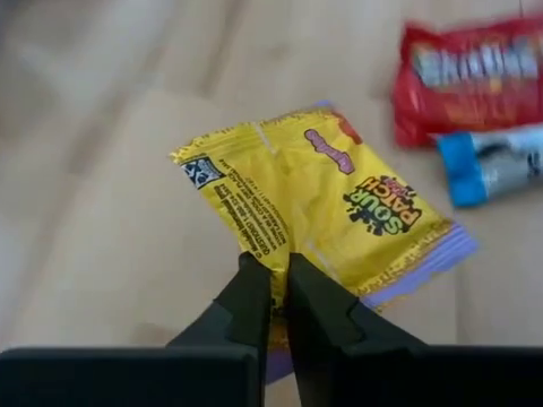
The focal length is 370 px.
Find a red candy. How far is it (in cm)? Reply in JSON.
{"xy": [502, 75], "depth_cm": 17.9}
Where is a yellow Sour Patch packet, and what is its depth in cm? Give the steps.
Pixel: (307, 196)
Edges: (272, 120), (388, 301)
Size in the image = sqrt((388 - 272)^2 + (301 - 120)^2) = 215 px
Physical size ≈ 7.1 cm
Depth = focal length * physical size / size in the image = 370 * 7.1 / 215 = 12.2 cm
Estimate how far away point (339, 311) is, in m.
0.07
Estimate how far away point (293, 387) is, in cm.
13.9
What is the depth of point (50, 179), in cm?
19.2
